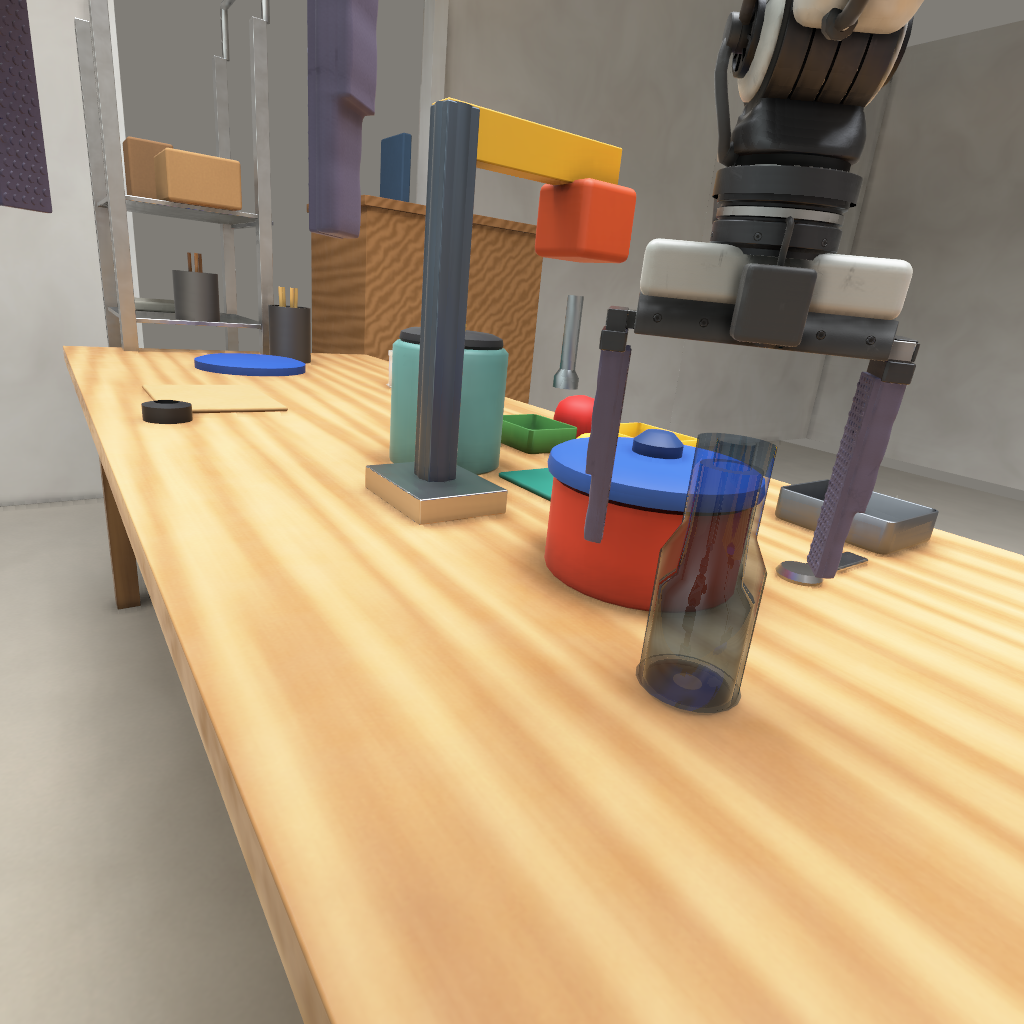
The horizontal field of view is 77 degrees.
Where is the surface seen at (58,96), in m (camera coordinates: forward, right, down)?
(2.290, -1.617, -1.482)

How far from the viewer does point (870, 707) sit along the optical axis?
1.373 ft

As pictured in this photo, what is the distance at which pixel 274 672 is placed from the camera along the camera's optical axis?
1.295 ft

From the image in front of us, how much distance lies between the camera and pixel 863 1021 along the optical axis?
22.8 centimetres

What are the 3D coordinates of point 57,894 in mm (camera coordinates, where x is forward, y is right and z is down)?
(1035, -733, 617)

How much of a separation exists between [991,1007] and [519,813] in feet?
0.624

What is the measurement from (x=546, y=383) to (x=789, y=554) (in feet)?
11.101

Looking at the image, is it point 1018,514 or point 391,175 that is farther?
point 1018,514

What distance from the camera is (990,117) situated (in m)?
4.521

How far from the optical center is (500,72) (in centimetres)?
318.8

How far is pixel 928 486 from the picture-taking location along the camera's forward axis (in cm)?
445.4

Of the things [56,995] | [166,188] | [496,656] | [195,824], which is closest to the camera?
[496,656]

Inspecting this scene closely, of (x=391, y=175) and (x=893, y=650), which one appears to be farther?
(x=391, y=175)

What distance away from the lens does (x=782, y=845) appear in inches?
11.85

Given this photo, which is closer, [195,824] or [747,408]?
[195,824]

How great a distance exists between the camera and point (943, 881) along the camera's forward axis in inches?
11.40

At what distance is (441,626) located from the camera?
468 mm

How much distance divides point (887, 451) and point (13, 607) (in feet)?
18.968

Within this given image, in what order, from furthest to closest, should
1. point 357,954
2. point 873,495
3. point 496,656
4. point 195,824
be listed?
point 195,824 > point 873,495 > point 496,656 > point 357,954

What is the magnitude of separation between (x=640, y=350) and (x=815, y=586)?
394.9 cm

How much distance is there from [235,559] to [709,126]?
456.7cm

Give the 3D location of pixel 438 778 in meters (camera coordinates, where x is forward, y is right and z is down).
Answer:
(0.322, -0.037, 0.134)

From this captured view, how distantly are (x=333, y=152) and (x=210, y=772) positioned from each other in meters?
1.388
